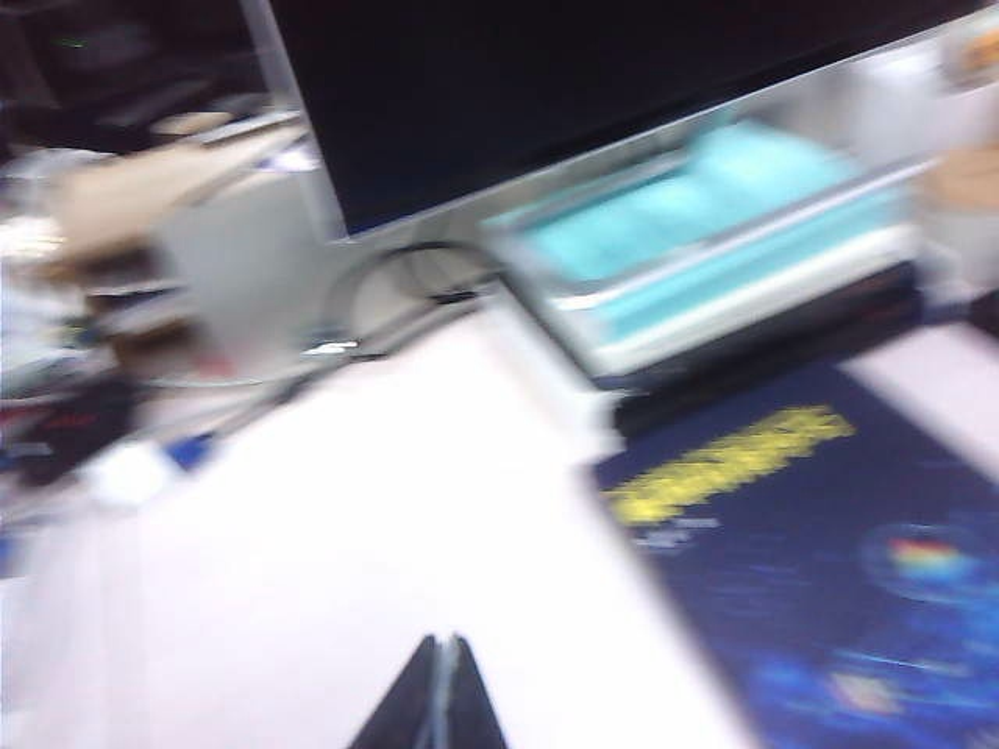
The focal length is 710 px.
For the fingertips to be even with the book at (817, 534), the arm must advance 242 mm.
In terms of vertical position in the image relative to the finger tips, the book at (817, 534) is further up.
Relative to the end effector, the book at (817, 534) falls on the right.
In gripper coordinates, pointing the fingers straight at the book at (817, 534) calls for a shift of 177 mm to the right and 190 mm down.
